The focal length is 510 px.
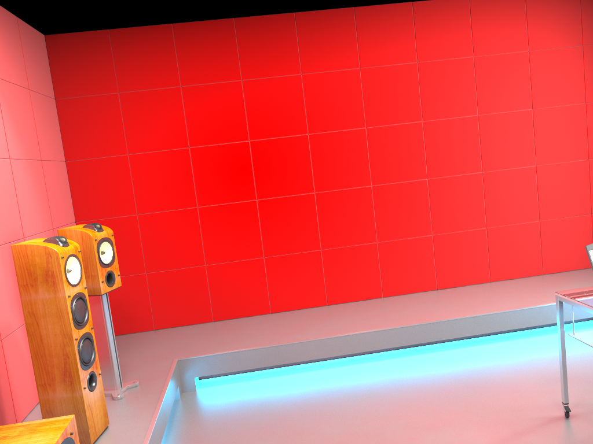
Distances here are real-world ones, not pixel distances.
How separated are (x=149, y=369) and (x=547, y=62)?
4.12 m

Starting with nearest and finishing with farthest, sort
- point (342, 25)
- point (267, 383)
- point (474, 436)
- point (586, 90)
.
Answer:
point (474, 436), point (267, 383), point (342, 25), point (586, 90)

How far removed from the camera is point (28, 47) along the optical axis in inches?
145

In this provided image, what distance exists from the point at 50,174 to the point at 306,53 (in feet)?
7.31

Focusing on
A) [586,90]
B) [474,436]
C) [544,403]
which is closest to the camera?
[474,436]

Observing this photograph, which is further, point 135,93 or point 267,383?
point 135,93

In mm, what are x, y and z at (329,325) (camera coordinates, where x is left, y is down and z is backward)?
(-253, 801, -3978)

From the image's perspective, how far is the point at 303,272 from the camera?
446 cm

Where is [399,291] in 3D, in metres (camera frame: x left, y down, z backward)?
(-0.91, 0.62, -4.56)

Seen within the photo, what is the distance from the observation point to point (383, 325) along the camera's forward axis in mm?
3818

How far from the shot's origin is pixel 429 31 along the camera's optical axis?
14.3 feet

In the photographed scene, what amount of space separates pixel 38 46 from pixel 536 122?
4.15m

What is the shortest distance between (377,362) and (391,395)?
55 cm

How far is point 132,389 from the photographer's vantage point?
3186mm

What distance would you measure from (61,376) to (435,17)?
3.88 m

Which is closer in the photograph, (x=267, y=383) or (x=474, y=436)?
(x=474, y=436)

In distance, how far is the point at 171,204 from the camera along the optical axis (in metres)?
4.29

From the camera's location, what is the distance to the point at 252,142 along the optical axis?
4.30m

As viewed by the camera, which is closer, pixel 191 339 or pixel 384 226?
pixel 191 339

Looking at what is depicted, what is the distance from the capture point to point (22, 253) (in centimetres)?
244

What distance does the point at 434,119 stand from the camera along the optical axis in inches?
175

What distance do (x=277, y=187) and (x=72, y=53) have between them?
1945 mm

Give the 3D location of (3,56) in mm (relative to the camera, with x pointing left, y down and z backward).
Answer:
(1865, -1055, -3266)
